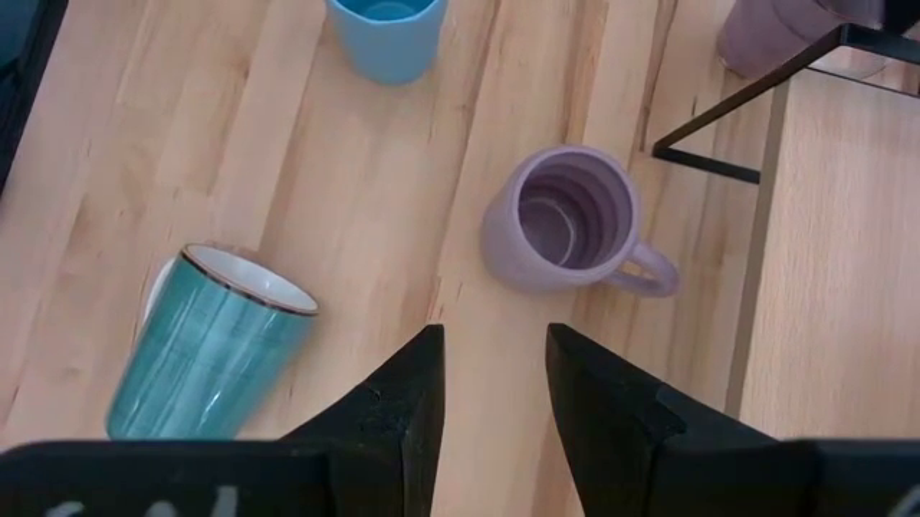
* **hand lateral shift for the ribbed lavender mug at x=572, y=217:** Right: 81 millimeters
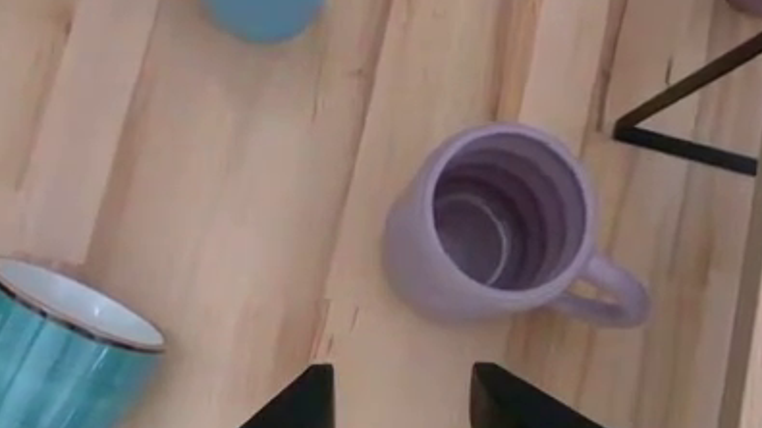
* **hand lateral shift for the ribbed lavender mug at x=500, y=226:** Right: 79 millimeters
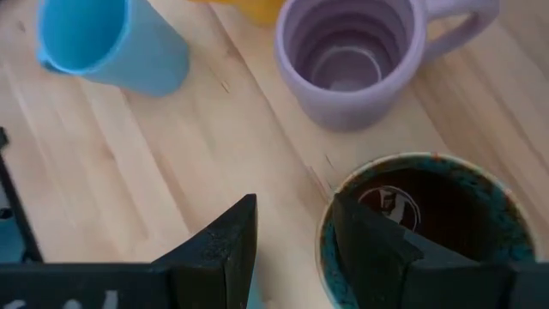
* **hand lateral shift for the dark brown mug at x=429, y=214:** Right: 112 millimeters
